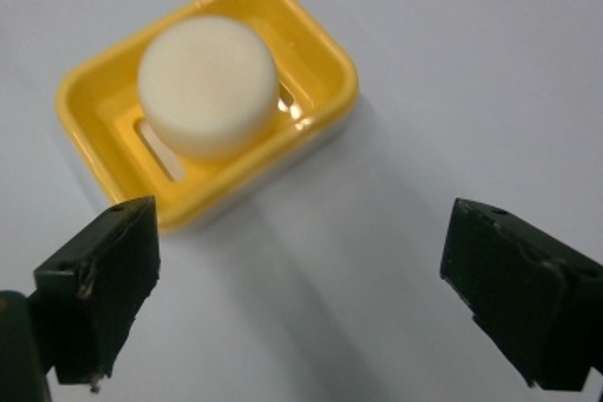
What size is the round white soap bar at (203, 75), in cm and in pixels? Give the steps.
Actual span: about 6.5 cm
Edges: (177, 23), (239, 148)
Span in pixels = sqrt((239 - 177)^2 + (148 - 23)^2) = 140 px
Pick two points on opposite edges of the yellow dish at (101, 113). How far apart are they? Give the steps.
Actual span: about 12.8 cm
Edges: (92, 170), (321, 27)
Span in pixels = sqrt((321 - 92)^2 + (170 - 27)^2) = 270 px
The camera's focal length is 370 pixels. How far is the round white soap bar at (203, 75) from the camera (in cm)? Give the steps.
Distance from the camera = focal length * actual span / span in pixels = 370 * 6.5 / 140 = 17.2 cm
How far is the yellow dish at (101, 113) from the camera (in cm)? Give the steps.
Distance from the camera = focal length * actual span / span in pixels = 370 * 12.8 / 270 = 17.5 cm
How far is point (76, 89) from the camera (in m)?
0.174
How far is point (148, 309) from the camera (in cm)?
17.7
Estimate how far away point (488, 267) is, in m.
0.078
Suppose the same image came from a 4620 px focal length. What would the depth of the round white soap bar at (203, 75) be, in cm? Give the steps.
Distance from the camera = focal length * actual span / span in pixels = 4620 * 6.5 / 140 = 214.5 cm
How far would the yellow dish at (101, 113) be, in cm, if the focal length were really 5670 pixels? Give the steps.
Distance from the camera = focal length * actual span / span in pixels = 5670 * 12.8 / 270 = 268.8 cm
